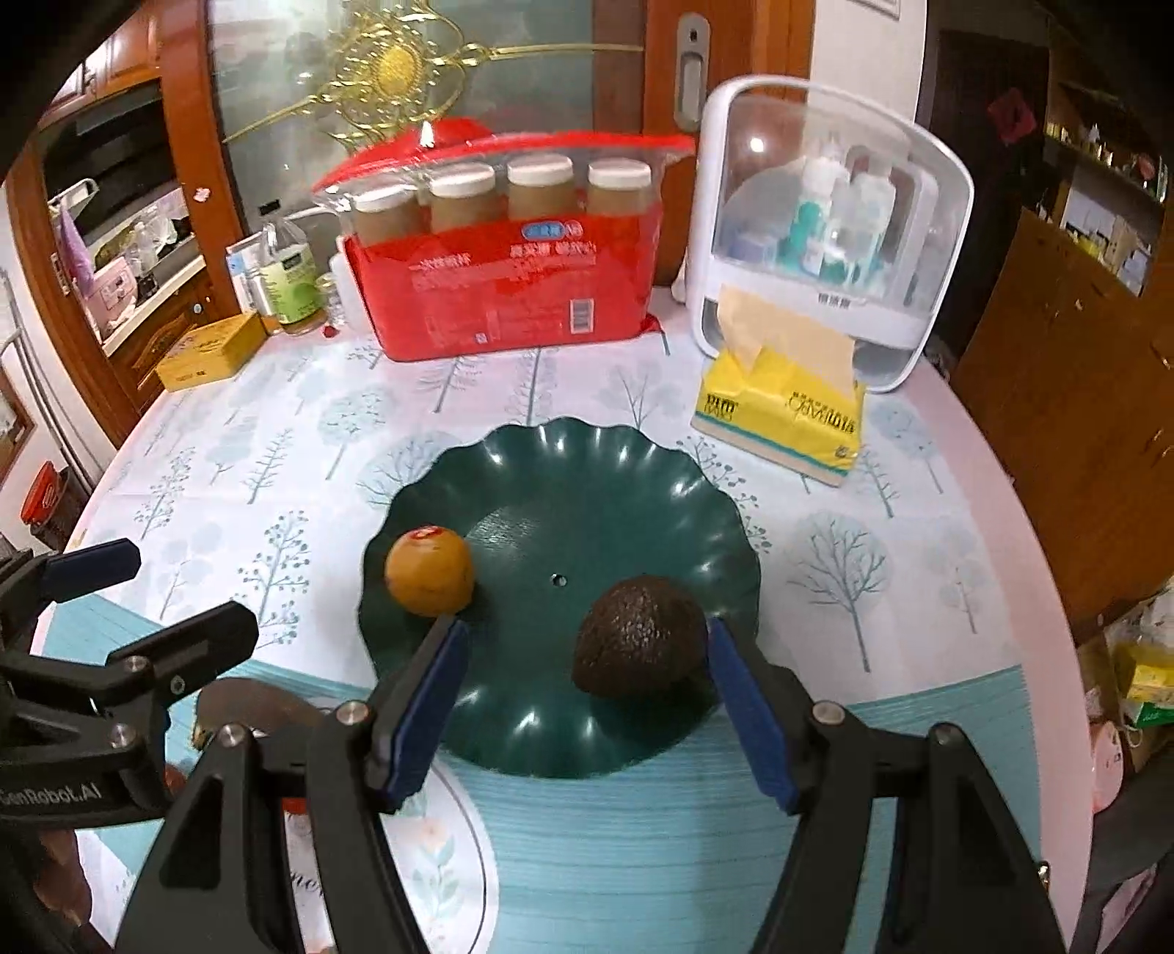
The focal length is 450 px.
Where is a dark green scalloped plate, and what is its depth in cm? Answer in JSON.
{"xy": [564, 508], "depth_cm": 30.5}
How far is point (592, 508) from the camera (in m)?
0.304
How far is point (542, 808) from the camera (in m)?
0.195
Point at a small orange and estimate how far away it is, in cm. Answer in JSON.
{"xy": [430, 564], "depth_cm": 22.5}
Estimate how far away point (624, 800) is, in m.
0.197
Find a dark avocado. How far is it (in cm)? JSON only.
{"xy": [642, 637], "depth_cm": 19.8}
